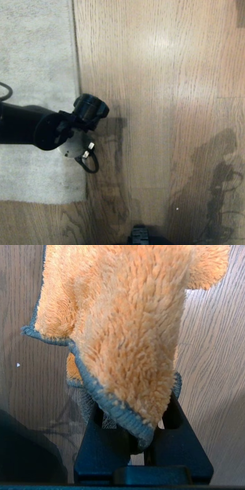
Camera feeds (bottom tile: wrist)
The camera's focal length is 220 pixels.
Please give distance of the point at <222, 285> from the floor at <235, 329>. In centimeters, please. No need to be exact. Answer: 9
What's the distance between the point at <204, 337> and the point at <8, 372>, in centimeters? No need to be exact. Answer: 40
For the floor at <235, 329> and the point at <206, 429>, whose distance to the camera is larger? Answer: point at <206, 429>
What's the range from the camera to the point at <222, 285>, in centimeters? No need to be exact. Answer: 37
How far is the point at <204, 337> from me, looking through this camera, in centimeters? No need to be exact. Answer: 41
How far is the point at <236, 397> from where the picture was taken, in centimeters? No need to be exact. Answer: 47
